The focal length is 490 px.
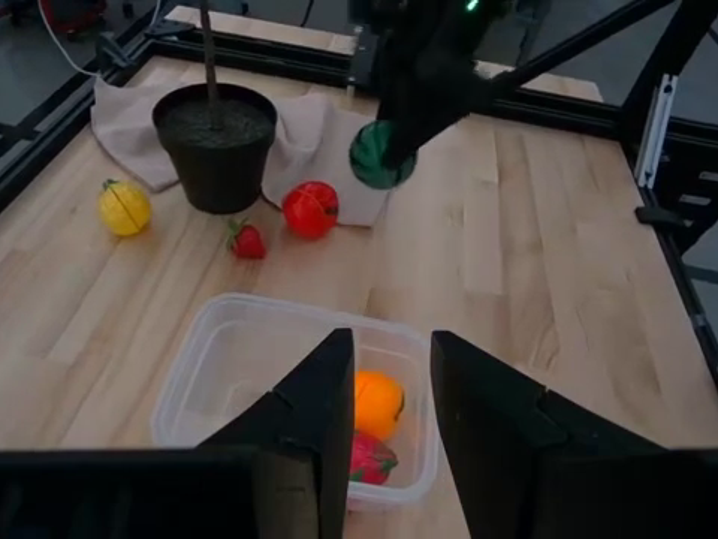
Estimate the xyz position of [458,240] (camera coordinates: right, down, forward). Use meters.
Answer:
(0.112, -0.033, 0.548)

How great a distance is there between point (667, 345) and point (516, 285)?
15.8 cm

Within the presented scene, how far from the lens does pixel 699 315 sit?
20.52 inches

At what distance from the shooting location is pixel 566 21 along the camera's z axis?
3.148m

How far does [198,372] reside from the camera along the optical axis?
333mm

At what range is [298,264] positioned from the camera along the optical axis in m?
0.493

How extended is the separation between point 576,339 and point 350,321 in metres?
0.255

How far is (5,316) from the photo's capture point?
1.336ft

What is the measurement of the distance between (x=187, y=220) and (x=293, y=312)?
225 mm

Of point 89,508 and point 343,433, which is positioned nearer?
point 89,508

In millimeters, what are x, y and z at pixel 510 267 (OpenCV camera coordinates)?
(166, -2, 532)

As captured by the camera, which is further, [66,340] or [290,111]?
[290,111]

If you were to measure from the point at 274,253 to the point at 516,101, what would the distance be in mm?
479

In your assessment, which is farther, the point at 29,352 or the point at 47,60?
the point at 47,60

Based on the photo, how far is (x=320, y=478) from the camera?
0.061 m

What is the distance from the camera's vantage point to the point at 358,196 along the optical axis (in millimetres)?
566

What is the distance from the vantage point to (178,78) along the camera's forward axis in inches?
27.22

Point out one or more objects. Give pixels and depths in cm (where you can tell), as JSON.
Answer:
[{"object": "strawberry", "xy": [249, 238], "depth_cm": 47.5}, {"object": "green striped toy watermelon", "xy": [382, 157], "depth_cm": 42.3}, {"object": "clear tupperware", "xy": [225, 324]}, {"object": "dark pot", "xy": [216, 142], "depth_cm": 46.6}]
